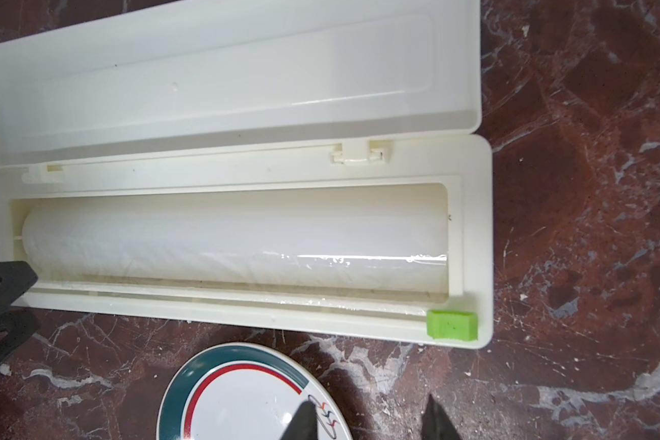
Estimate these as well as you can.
Someone sees this photo directly on a screen. Which half, left or right, should they look at to find the green slider?
Options: left | right
Answer:
right
To centre the green slider in the photo, should the green slider be slid left or right, as seen from the camera?
Options: right | left
Answer:
left
